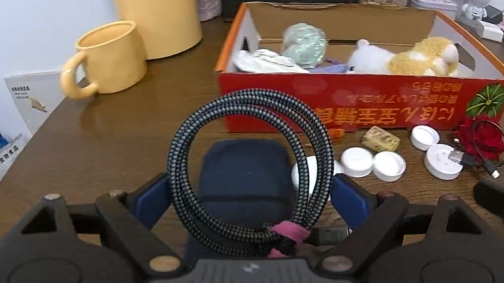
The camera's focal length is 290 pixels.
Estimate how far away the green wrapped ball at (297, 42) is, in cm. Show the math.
Physical size ≈ 6.1 cm
Endpoints: (282, 37), (325, 53)
Size in the image = √((325 - 282)² + (53 - 37)²) = 46 px
Distance = focal length × physical size / size in the image = 290 × 6.1 / 46 = 38.5 cm
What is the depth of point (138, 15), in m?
0.41
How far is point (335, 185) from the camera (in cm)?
13.6
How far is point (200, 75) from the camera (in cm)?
40.5
